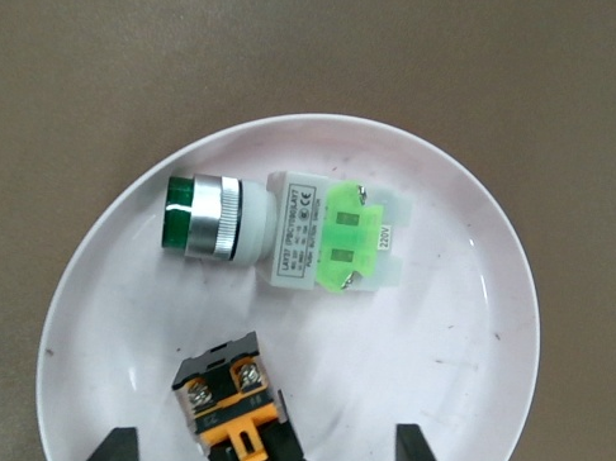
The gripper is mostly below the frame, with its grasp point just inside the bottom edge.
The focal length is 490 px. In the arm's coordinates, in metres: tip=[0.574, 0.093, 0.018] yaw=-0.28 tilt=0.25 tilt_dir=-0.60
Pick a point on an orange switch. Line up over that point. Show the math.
Orange switch: at (252, 440)
Where the gripper would land: (269, 441)
Gap right in the picture ≈ -0.007 m
Gap up in the picture ≈ 0.009 m
Picture right, in the arm's axes = (cos(yaw), sin(yaw)) = (cos(-0.28), sin(-0.28)) = (0.961, -0.276)
Picture up, in the arm's axes = (-sin(yaw), cos(yaw)) = (0.276, 0.961)
Move = gap right × picture right + gap up × picture up = -0.007 × (0.961, -0.276) + 0.009 × (0.276, 0.961) = (-0.004, 0.011) m
Goal = tip + move = (0.574, 0.093) + (-0.004, 0.011) = (0.570, 0.104) m
Distance to move = √((-0.004)² + 0.011²) = 0.012 m
Lined up before moving (within 0.02 m)? 0.012 < 0.02, so yes
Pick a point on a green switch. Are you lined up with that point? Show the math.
Green switch: at (278, 233)
Where the gripper would land: (269, 441)
Gap right in the picture ≈ 0.004 m
Gap up in the picture ≈ 0.070 m
Picture right, in the arm's axes = (cos(yaw), sin(yaw)) = (cos(-0.28), sin(-0.28)) = (0.961, -0.276)
Picture up, in the arm's axes = (-sin(yaw), cos(yaw)) = (0.276, 0.961)
Move = gap right × picture right + gap up × picture up = 0.004 × (0.961, -0.276) + 0.070 × (0.276, 0.961) = (0.023, 0.066) m
Goal = tip + move = (0.574, 0.093) + (0.023, 0.066) = (0.597, 0.159) m
Distance to move = √(0.023² + 0.066²) = 0.070 m
Lined up (within 0.02 m)? 0.070 ≥ 0.02, so no
